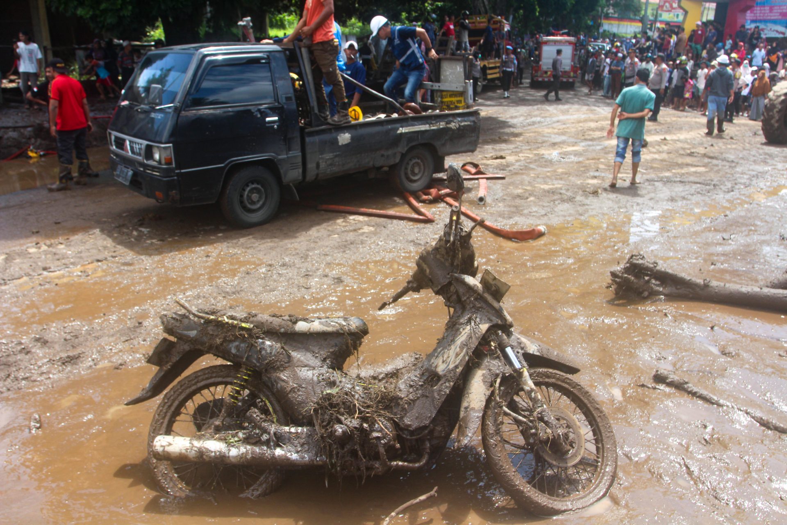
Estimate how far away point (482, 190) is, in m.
8.508
